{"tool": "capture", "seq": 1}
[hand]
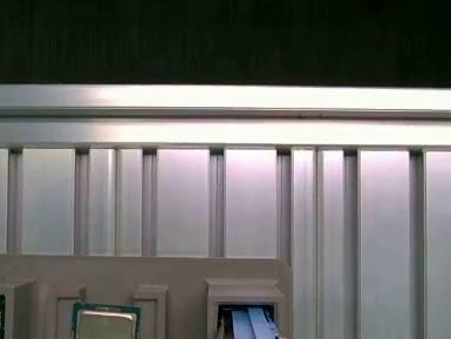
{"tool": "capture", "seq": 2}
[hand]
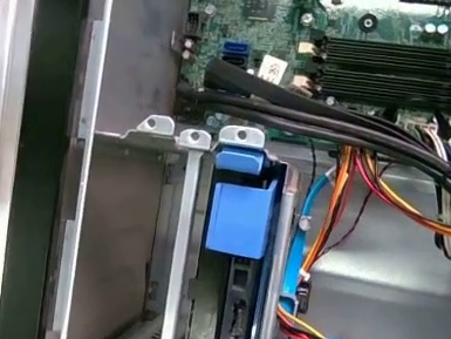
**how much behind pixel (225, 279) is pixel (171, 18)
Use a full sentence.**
The additional distance from the camera to pixel (171, 18), beyond pixel (225, 279), is 0.126 m.

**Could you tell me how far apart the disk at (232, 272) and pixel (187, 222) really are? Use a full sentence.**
The distance separating the disk at (232, 272) and pixel (187, 222) is roughly 0.026 m.

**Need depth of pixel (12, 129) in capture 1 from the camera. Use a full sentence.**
Pixel (12, 129) in capture 1 has a depth from the camera of 0.274 m.

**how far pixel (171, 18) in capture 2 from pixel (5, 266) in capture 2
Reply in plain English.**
Straight-line distance, pixel (171, 18) in capture 2 to pixel (5, 266) in capture 2: 0.191 m.

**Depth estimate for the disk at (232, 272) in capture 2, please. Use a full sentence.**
The distance from the camera to the disk at (232, 272) in capture 2 is 0.178 m.

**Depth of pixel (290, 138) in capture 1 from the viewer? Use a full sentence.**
The distance between the lens and pixel (290, 138) in capture 1 is 0.277 m.

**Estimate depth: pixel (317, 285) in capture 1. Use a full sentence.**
The estimated depth of pixel (317, 285) in capture 1 from the camera is 0.269 m.

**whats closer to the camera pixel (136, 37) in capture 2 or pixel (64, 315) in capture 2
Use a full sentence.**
Weighing pixel (136, 37) in capture 2 against pixel (64, 315) in capture 2 for camera distance, the nearer is pixel (64, 315) in capture 2.

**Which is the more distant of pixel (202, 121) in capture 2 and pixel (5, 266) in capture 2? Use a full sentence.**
From the camera's viewpoint, the farther of pixel (202, 121) in capture 2 and pixel (5, 266) in capture 2 is pixel (202, 121) in capture 2.

